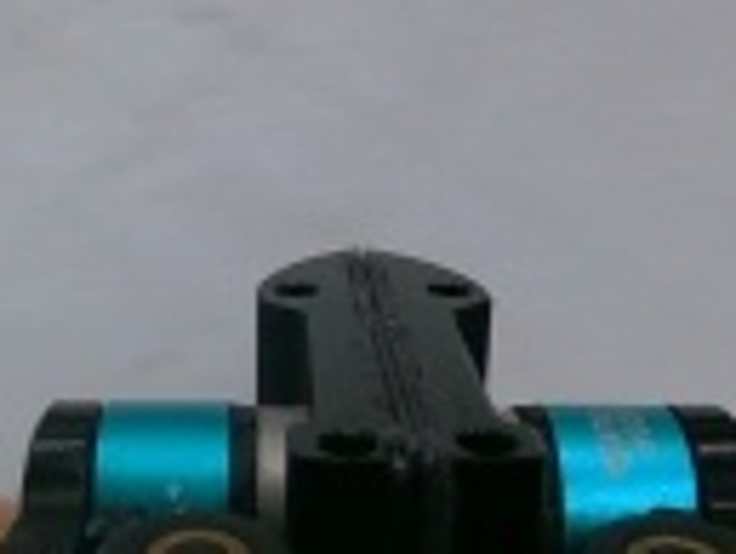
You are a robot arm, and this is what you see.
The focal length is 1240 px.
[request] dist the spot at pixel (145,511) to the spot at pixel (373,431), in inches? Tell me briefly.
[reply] I'd say 0.6 inches.
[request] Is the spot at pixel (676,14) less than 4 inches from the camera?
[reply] No.
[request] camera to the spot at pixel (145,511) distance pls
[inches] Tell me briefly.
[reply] Its depth is about 2.9 inches.
